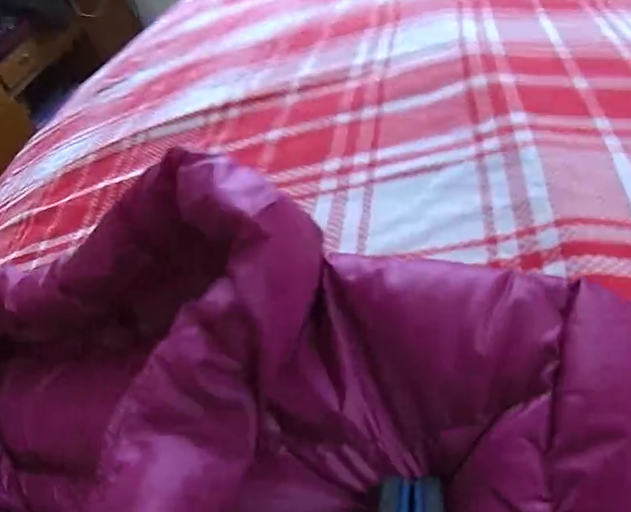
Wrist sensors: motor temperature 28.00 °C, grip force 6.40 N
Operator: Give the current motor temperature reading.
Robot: The motor temperature reading is 28.00 °C.
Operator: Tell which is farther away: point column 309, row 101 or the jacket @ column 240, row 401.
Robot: Point column 309, row 101
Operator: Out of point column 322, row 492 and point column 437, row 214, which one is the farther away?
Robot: Point column 437, row 214
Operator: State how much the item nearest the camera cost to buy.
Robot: I can't tell its price from the photo.
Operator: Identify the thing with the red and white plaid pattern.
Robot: It is a bed covering, such as a sheet or blanket.
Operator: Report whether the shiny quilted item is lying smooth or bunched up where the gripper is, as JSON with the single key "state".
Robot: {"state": "bunched up"}
